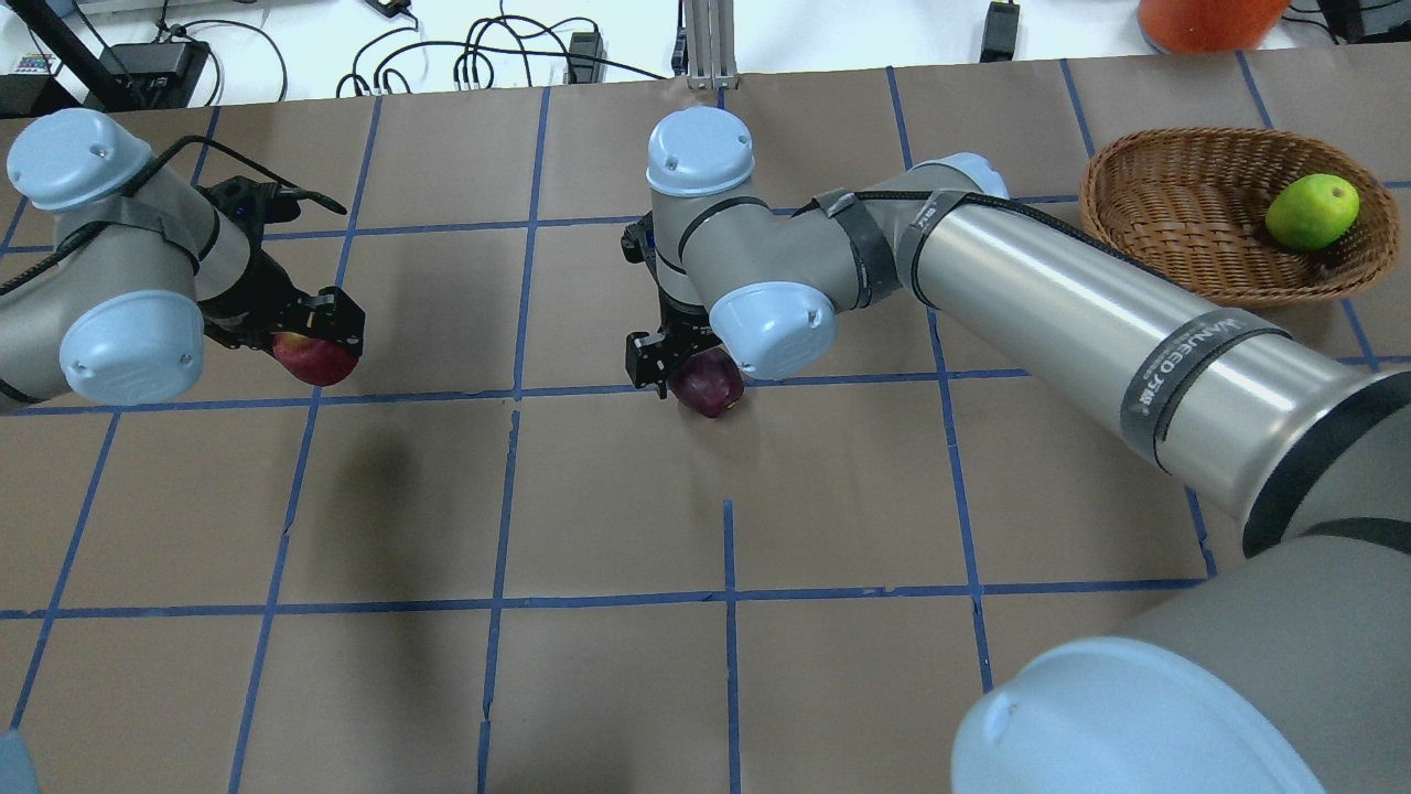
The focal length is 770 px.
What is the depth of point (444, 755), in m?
0.740
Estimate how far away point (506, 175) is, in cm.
103.2
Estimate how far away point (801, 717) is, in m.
0.735
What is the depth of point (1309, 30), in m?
1.159
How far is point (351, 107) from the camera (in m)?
1.098
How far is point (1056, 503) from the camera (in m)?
0.806
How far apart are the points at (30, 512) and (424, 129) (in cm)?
65.7
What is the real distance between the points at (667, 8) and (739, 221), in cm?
89.3
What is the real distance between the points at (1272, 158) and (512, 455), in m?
0.959
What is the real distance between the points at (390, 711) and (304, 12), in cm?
116.1
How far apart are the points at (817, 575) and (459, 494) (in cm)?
39.8
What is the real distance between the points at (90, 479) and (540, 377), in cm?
52.1
